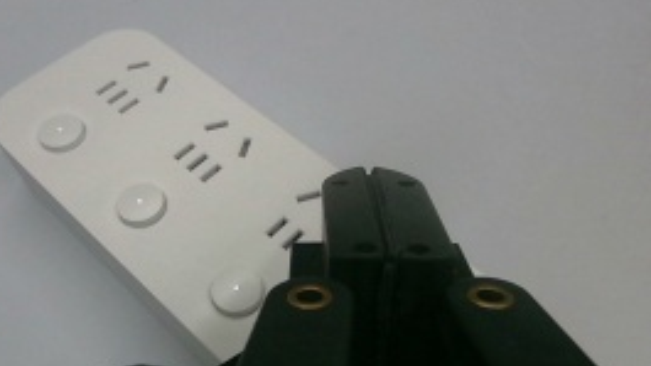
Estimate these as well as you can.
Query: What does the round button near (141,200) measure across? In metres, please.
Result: That'd be about 0.015 m.
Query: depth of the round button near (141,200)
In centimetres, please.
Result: The round button near (141,200) sits about 16.0 cm away.
